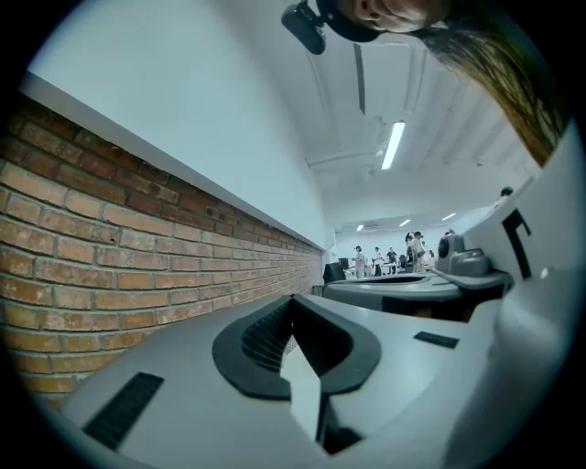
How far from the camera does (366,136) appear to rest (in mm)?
1895

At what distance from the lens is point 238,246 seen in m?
0.698

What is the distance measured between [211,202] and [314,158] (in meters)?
2.022

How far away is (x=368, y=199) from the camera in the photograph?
308.0cm

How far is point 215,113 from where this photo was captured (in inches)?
16.02

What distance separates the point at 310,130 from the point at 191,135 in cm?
212.1

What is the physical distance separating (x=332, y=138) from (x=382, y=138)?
85.7 centimetres

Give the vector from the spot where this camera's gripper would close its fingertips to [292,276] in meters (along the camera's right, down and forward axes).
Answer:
(0.014, 0.414, 1.253)

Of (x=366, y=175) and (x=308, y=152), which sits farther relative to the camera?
(x=366, y=175)

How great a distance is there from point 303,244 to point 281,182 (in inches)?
41.04

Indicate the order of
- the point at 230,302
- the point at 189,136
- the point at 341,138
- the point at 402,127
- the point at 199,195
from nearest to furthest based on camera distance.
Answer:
the point at 189,136
the point at 199,195
the point at 230,302
the point at 402,127
the point at 341,138

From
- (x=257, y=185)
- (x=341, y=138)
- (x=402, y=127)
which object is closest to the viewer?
(x=257, y=185)

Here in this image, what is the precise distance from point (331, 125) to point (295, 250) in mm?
1976

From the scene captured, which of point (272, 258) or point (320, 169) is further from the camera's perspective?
point (320, 169)

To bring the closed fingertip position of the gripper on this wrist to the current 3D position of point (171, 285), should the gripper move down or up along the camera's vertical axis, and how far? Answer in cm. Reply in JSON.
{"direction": "down", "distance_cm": 12.9}

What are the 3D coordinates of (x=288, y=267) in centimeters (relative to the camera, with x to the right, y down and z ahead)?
(-1.5, 36.4, 130.3)

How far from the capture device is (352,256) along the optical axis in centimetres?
411.9

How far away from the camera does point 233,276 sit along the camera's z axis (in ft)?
2.093

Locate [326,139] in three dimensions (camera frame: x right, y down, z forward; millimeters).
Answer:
(612, -1543, 2054)

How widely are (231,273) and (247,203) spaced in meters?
0.345

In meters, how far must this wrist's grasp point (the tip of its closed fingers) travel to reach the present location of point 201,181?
0.486

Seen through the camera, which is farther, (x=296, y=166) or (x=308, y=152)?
(x=308, y=152)

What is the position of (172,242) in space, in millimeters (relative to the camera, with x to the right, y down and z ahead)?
(-399, 40, 383)

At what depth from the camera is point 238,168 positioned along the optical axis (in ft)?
1.795

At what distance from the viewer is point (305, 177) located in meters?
1.843

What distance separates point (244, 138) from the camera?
596 mm

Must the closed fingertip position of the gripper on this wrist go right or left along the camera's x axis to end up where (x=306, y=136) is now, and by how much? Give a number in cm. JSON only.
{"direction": "right", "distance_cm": 25.4}
